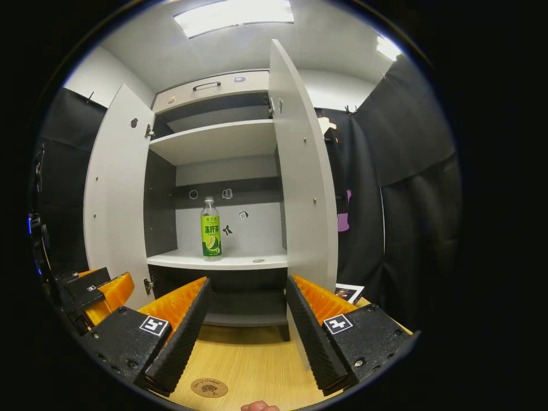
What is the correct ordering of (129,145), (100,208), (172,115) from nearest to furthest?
1. (100,208)
2. (129,145)
3. (172,115)

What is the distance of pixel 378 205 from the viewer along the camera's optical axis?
3.229 feet

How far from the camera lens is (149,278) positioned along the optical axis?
40.0 centimetres

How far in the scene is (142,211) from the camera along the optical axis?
431 millimetres

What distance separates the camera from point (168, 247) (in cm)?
59.1

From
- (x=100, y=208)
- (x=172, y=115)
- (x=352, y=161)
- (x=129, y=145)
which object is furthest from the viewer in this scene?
(x=352, y=161)

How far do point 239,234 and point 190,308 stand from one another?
0.631 m

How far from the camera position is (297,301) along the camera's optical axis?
0.364 feet

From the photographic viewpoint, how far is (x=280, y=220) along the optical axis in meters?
0.712

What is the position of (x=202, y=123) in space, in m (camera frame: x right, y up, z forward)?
(-0.277, 0.406, 0.601)

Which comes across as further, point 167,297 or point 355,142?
point 355,142

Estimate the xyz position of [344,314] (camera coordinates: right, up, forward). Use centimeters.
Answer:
(4.6, -7.0, 7.3)

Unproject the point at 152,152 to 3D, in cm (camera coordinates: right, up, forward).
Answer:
(-42.8, 23.8, 48.1)

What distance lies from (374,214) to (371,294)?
2.264 feet

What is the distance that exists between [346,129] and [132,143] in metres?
1.213

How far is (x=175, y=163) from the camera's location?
67.1cm

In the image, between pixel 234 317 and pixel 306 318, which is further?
pixel 234 317

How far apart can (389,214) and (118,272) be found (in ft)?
4.494

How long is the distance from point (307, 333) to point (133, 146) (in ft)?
2.033

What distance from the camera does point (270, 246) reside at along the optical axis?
0.704m

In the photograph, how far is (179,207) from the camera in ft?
2.312

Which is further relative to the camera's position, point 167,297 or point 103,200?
point 103,200

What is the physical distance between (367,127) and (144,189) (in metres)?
1.381
